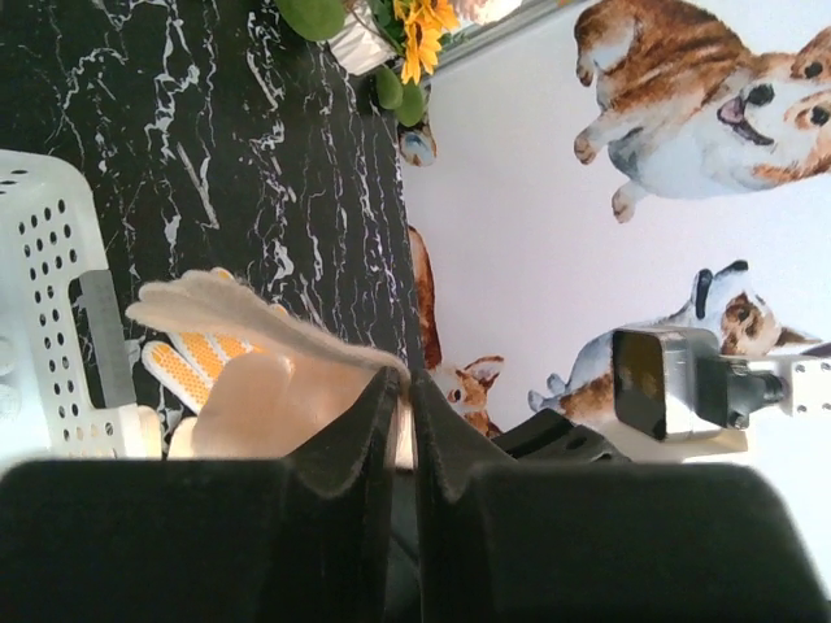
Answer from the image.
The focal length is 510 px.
- Is the white perforated plastic basket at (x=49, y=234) located on the left relative to the gripper in this image? Write 1 for yes and 0 for no.
= 1
- Is the white perforated plastic basket beyond where the jaws end up after a 90mm advance along their pointing direction? Write 1 for yes and 0 for no.
= 1
